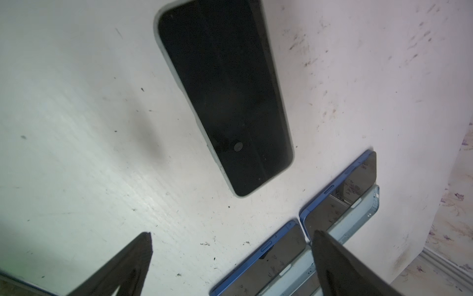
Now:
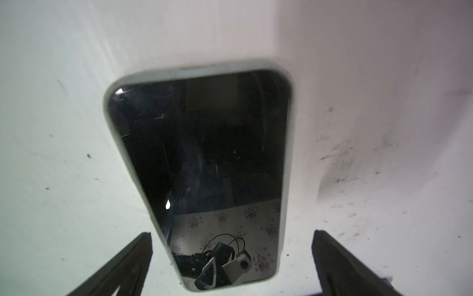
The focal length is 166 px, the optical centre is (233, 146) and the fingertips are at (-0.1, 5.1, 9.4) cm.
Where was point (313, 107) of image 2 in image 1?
[273, 9]
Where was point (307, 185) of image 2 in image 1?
[289, 74]
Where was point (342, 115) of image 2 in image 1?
[291, 11]
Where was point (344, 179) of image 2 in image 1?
[309, 62]
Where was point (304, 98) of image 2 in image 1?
[266, 4]
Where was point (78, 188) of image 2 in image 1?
[138, 124]
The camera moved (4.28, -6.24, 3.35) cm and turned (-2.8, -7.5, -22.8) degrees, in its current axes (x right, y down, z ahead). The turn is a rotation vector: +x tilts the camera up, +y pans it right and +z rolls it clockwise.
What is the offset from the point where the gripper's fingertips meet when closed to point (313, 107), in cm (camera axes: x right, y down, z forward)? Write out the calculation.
Match in image 1: (273, 9)
Lens distortion: small, but non-square pixels can throw off triangulation
Estimated depth ≈ 8.1 cm
Right of the camera ≈ 3.9 cm
Down from the camera ≈ -1.7 cm
Offset = (right, down, depth) - fingertips = (3.9, -1.7, 8.1) - (-0.1, 5.1, 9.4) = (4.0, -6.8, -1.3) cm
Between the fingers? no
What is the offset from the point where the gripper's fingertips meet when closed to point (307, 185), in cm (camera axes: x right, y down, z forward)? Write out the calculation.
Match in image 1: (289, 74)
Lens distortion: small, but non-square pixels can throw off triangulation
Estimated depth ≈ 10.5 cm
Right of the camera = (x - centre x) * depth / focal length = (307 - 233) * 10.5 / 166 = 4.7 cm
Down from the camera = (y - centre y) * depth / focal length = (185 - 146) * 10.5 / 166 = 2.5 cm
Offset = (right, down, depth) - fingertips = (4.7, 2.5, 10.5) - (-0.1, 5.1, 9.4) = (4.8, -2.6, 1.1) cm
Between the fingers? no
